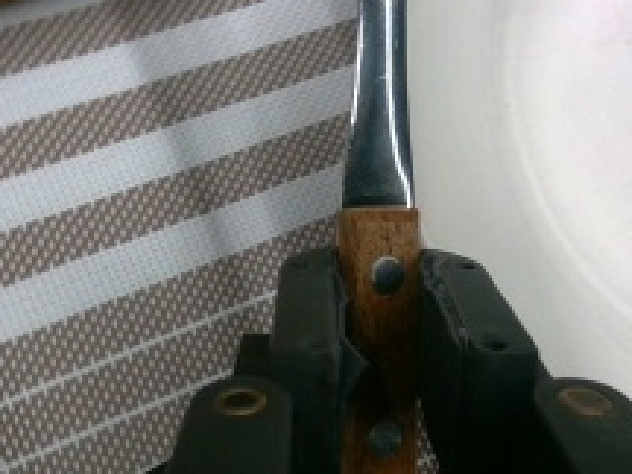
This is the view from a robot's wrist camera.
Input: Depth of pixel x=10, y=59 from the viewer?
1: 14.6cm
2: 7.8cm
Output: 1
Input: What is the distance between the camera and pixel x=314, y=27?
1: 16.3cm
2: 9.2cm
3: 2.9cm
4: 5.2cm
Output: 1
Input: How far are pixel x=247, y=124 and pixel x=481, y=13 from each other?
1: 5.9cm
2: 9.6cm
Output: 1
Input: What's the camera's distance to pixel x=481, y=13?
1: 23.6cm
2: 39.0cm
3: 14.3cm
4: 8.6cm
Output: 3
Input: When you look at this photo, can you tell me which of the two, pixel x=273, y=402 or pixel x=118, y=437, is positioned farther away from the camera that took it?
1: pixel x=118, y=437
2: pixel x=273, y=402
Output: 1
